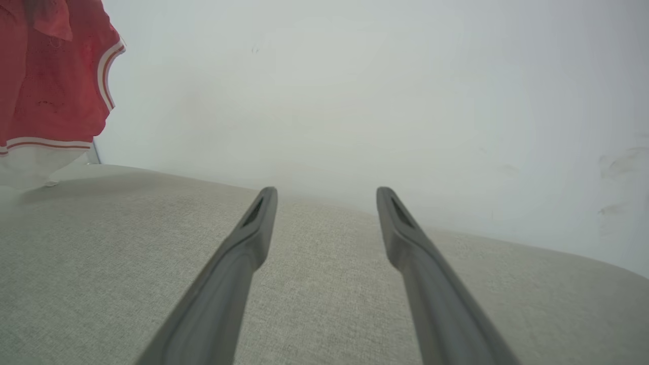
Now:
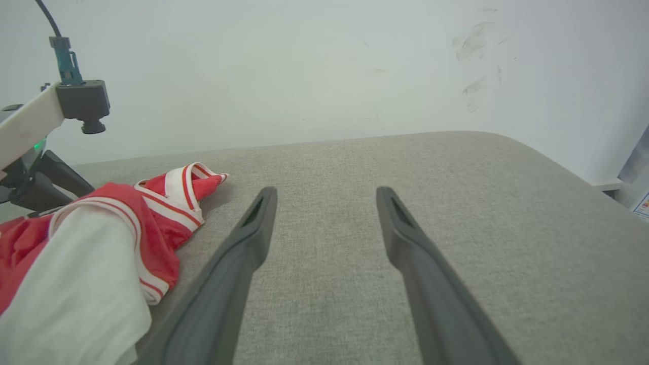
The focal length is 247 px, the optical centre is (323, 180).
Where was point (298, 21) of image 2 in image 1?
[439, 106]
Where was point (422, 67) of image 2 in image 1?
[558, 176]
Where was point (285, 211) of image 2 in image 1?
hidden
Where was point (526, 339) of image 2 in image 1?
out of view
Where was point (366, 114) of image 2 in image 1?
[481, 205]
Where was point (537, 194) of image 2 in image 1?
out of view
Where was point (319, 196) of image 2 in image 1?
hidden
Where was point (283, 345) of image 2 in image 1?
out of view
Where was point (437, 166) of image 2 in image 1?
[588, 308]
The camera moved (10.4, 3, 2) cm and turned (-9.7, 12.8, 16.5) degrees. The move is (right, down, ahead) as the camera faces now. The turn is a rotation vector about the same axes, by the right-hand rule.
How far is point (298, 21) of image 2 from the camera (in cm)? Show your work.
Match in image 1: (439, 106)
Lens distortion: small
Without the rotation = (439, 106) rotated by (9.7, -12.8, -16.5) degrees = (353, 42)
Disparity in x = 353 - 298 = 55 px
Pixels from centre = 353 - 323 = 30 px
Depth = (focal length * move right - pixels from centre * move ahead) / disparity = (247 * 10.4 - 30 * 2) / 55 = (2568.8 - 60) / 55 = 2508.8 / 55 = 45.6 cm
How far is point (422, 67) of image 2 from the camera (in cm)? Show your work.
Match in image 1: (558, 176)
Lens distortion: too large to triangulate
Depth by eye ≈ 50.5 cm
